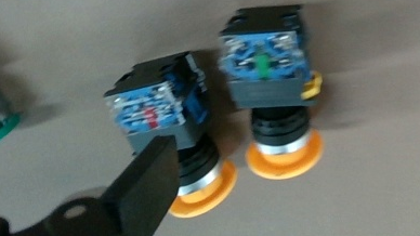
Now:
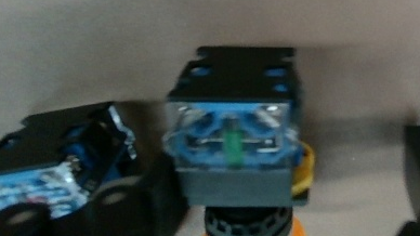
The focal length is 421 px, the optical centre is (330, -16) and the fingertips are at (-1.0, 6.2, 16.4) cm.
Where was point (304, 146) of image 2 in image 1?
[313, 71]
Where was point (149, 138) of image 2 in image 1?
[212, 75]
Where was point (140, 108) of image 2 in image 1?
[206, 55]
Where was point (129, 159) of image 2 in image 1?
[201, 92]
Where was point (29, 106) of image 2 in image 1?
[137, 56]
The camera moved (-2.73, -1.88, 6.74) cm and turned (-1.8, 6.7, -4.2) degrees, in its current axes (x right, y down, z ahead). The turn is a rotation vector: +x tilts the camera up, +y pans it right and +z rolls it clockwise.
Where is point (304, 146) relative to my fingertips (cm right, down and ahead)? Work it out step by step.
In image 1: (313, 71)
Lens distortion: small
Corrected for the turn = (313, 71) rotated by (1.8, -6.7, 4.2) degrees = (258, 55)
Disparity in y = 55 − 146 = -91 px
Pixels from centre = 55 − (-16) = 71 px
Depth = (focal length × move down − pixels from centre × move ahead) ÷ disparity = (421 × (-1.88) − 71 × 6.74) ÷ (-91) = (-791.48 − 478.54) ÷ (-91) = -1270.02 ÷ (-91) = 14.0 cm
Right of the camera = (x − centre x) × depth ÷ focal length = (304 − 330) × 14.0 ÷ 421 = -0.9 cm
Down from the camera = (y − centre y) × depth ÷ focal length = (146 − (-16)) × 14.0 ÷ 421 = 5.4 cm
Offset = (right, down, depth) − fingertips = (-0.9, 5.4, 14.0) − (-1.0, 6.2, 16.4) = (0.1, -0.8, -2.4) cm
Would the fingertips close on that exact spot? yes
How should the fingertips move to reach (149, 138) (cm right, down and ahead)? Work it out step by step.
In image 1: (212, 75)
Lens distortion: small
Corrected for the turn = (212, 75) rotated by (1.8, -6.7, 4.2) degrees = (152, 54)
Disparity in y = 54 − 138 = -84 px
Pixels from centre = 54 − (-16) = 70 px
Depth = (focal length × move down − pixels from centre × move ahead) ÷ disparity = (421 × (-1.88) − 70 × 6.74) ÷ (-84) = (-791.48 − 471.8) ÷ (-84) = -1263.28 ÷ (-84) = 15.0 cm
Right of the camera = (x − centre x) × depth ÷ focal length = (149 − 330) × 15.0 ÷ 421 = -6.4 cm
Down from the camera = (y − centre y) × depth ÷ focal length = (138 − (-16)) × 15.0 ÷ 421 = 5.5 cm
Offset = (right, down, depth) − fingertips = (-6.4, 5.5, 15.0) − (-1.0, 6.2, 16.4) = (-5.4, -0.7, -1.4) cm
Would the fingertips close on that exact spot? no
